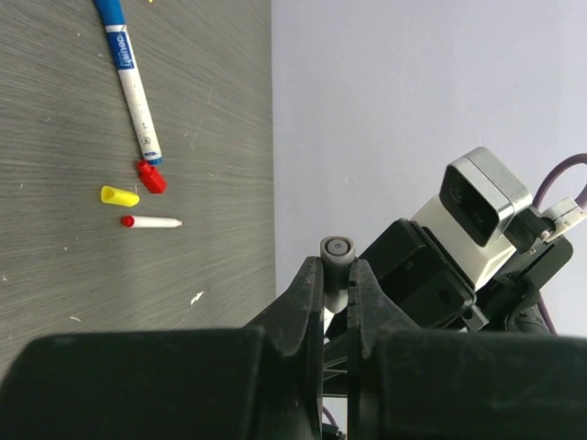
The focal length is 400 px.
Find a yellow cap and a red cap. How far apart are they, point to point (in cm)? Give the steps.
Yellow cap: pixel (118, 194), depth ≈ 30.6 cm
Red cap: pixel (150, 177), depth ≈ 34.3 cm
Gap in the image plane ≈ 1.9 cm
Depth gap = 34.3 − 30.6 = 3.7 cm
Straight-line distance = √(gap in the image plane² + depth gap²) = √(1.9² + 3.7²) = 4.2 cm
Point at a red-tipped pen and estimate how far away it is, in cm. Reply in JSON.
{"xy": [151, 223], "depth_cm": 35.1}
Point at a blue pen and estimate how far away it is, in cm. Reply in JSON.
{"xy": [132, 82], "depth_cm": 31.8}
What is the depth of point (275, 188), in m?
0.73
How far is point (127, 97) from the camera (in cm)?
32.2
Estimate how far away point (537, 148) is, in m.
0.67
